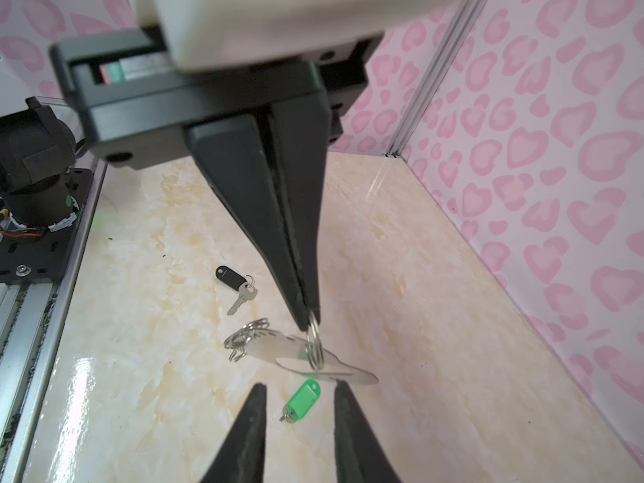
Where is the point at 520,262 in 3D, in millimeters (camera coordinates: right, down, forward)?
(388, 39, 569)

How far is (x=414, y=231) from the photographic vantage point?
1.965ft

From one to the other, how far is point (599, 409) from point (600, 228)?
0.267m

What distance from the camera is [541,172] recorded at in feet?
1.765

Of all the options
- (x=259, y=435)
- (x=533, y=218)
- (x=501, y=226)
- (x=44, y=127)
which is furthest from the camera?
(x=501, y=226)

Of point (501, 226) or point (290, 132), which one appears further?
point (501, 226)

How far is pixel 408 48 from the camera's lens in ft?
2.208

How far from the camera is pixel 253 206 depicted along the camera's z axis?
0.286 feet

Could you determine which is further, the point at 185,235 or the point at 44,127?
the point at 185,235

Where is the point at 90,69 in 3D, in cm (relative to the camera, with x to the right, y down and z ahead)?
(-6.3, -4.4, 6.8)

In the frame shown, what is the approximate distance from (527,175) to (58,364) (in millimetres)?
769

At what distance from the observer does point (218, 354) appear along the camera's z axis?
314mm

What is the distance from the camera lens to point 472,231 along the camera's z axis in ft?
2.151

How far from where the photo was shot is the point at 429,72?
0.717 meters

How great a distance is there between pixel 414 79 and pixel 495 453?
0.747 m

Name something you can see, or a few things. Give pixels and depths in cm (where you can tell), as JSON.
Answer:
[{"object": "green-tagged key", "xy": [302, 399], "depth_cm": 31.2}, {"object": "pinched ring", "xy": [315, 342]}, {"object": "black-tagged key", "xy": [236, 284], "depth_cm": 37.4}]

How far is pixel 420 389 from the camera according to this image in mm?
373

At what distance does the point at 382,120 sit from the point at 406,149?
0.373 feet
